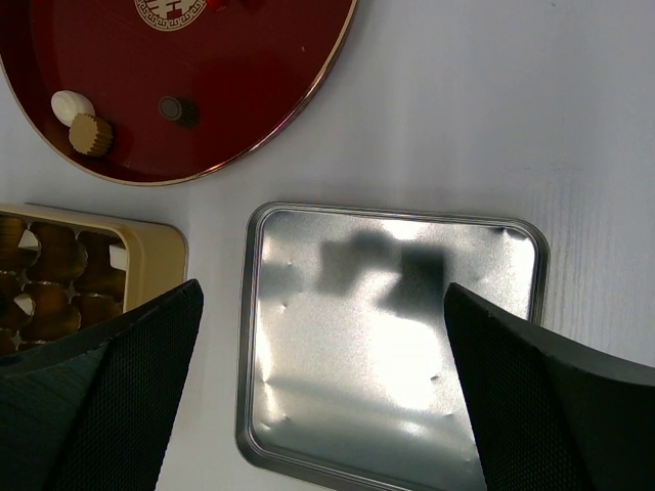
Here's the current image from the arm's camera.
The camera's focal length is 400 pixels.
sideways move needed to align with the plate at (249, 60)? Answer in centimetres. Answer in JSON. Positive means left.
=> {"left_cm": 5.3}
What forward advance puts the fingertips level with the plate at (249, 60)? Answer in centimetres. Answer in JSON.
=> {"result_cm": 18.9}
